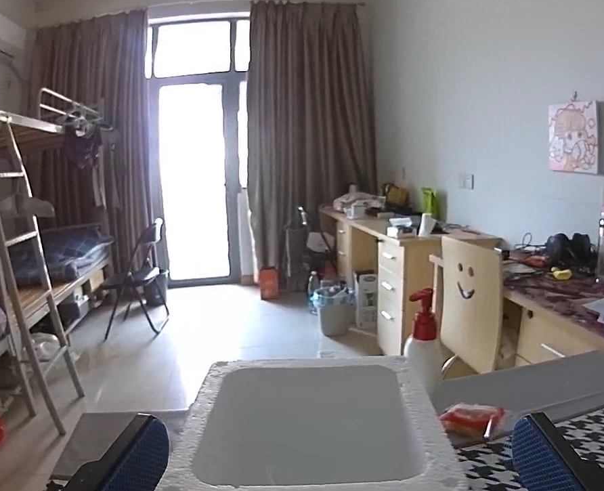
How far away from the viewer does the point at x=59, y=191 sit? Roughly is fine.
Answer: Estimated at 346 centimeters.
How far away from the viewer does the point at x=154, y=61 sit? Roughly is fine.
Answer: Estimated at 361 centimeters.
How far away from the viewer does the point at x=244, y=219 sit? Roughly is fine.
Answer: Estimated at 396 centimeters.
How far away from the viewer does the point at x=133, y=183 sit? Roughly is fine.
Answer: Estimated at 355 centimeters.
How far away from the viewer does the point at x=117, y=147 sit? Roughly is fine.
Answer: Estimated at 347 centimeters.
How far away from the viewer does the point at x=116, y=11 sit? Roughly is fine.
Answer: Estimated at 329 centimeters.
